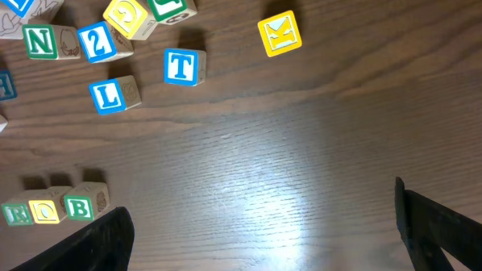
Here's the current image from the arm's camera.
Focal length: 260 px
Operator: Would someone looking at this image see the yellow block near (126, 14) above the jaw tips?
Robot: Yes.
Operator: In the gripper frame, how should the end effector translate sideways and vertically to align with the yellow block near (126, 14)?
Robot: The gripper should go 11.2 centimetres to the left and 6.5 centimetres up.
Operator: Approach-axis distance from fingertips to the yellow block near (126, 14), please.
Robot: About 16.9 centimetres.
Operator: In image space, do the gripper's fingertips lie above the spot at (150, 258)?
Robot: Yes.
